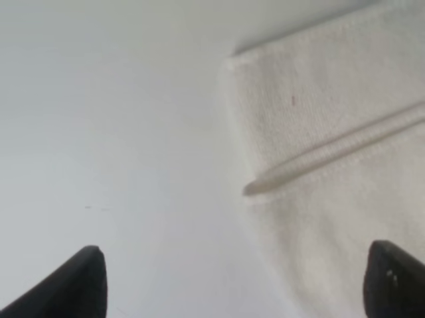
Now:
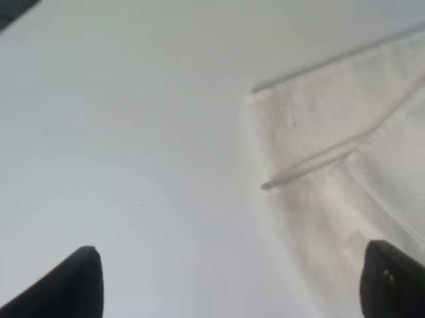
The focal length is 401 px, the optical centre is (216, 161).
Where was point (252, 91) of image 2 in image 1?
[234, 53]
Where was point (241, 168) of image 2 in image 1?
[217, 159]
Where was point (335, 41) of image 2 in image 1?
out of view
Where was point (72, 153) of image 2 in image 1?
out of view
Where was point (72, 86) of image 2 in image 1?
out of view
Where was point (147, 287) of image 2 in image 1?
hidden
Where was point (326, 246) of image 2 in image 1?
[329, 264]
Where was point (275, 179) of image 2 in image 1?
[263, 178]
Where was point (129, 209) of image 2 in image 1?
[66, 211]
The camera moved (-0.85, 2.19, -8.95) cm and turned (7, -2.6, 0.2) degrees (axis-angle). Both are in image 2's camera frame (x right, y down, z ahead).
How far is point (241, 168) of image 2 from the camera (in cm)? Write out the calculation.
Same point in image 1: (217, 159)
Lens distortion: small
Without the rotation = (217, 159) rotated by (-7, 2.6, -0.2) degrees = (235, 208)
Shift in y = 208 - 168 = 40 px
Pixels from centre = 208 - 161 = 47 px
Depth = (focal length × move down - pixels from centre × move ahead) / shift = (401 × 2.19 - 47 × (-8.95)) / 40 = (878.19 - (-420.65)) / 40 = 1298.84 / 40 = 32.5 cm
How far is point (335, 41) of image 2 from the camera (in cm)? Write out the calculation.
Same point in image 1: out of view, so can't triangulate
Depth by eye ≈ 29.6 cm
